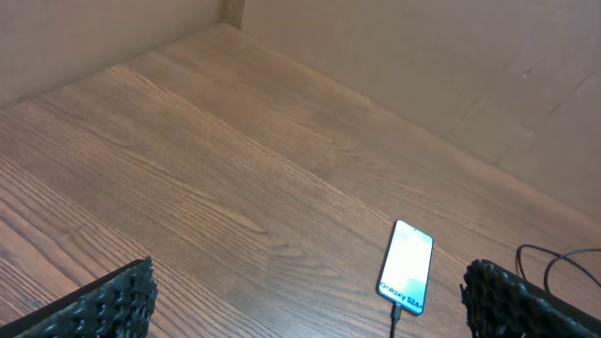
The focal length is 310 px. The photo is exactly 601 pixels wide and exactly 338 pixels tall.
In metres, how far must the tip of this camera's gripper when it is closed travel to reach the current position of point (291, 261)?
0.37

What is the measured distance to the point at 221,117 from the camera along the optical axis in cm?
61.9

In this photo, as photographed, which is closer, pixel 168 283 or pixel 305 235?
pixel 168 283

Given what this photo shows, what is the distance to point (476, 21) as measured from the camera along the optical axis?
0.66 m

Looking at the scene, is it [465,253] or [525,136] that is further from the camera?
[525,136]

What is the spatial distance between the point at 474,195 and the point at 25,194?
82.0 cm

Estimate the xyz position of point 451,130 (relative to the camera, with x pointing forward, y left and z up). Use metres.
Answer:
(0.811, -0.399, 0.106)

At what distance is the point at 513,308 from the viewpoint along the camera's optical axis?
0.242 ft

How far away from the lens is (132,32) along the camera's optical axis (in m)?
0.65

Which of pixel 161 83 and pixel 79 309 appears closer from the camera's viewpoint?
pixel 79 309

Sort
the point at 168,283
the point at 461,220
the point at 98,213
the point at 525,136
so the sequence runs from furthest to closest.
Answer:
1. the point at 525,136
2. the point at 461,220
3. the point at 98,213
4. the point at 168,283

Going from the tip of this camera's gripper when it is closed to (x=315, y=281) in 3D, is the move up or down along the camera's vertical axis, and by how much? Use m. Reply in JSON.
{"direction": "down", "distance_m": 0.129}

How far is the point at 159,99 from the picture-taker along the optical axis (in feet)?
1.97

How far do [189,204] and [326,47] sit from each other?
1.891ft

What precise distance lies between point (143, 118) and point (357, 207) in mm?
425

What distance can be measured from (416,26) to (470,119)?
27.2 cm

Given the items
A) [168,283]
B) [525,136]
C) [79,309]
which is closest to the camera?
[79,309]

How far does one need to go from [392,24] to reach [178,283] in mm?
707

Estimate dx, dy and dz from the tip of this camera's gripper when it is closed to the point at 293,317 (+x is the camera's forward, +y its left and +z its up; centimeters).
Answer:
(30.7, 1.0, -16.2)

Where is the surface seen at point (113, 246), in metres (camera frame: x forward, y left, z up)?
(0.393, 0.244, -0.100)

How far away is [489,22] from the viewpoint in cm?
65.0

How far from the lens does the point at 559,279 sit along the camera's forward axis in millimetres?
598

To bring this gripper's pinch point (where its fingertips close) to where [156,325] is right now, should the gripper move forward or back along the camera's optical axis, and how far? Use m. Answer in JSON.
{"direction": "forward", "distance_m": 0.255}

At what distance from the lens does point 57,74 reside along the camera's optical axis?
1.774ft

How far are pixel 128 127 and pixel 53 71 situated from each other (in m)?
0.17

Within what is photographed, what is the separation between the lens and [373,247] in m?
0.52

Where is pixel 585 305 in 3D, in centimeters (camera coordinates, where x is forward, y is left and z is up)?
(57.2, -53.6, -25.7)
